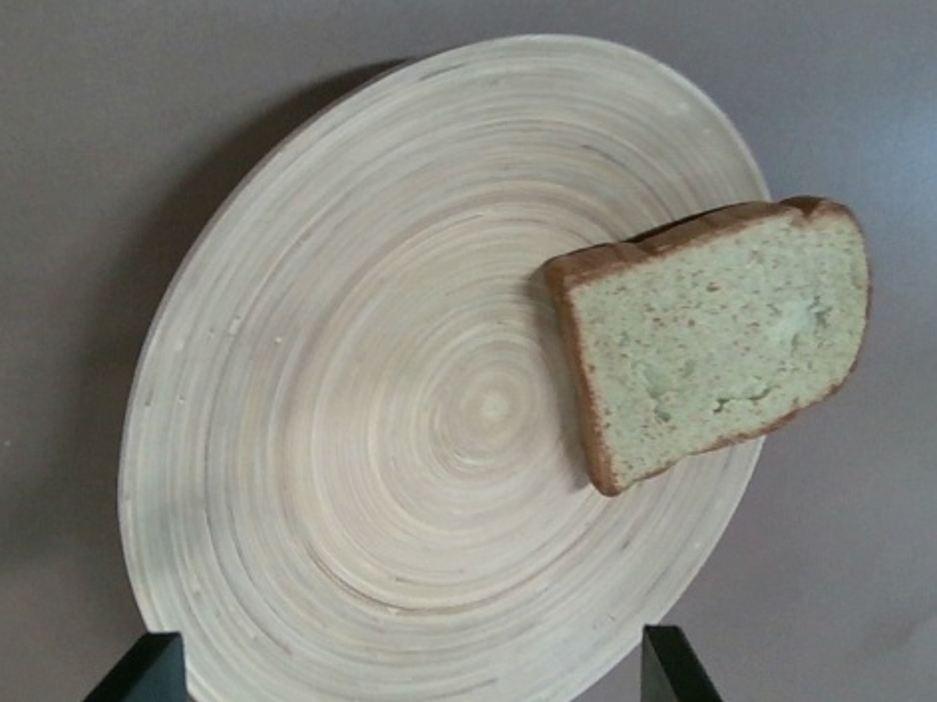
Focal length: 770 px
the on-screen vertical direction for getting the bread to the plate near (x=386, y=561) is down
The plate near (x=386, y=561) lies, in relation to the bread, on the left side of it in the image.
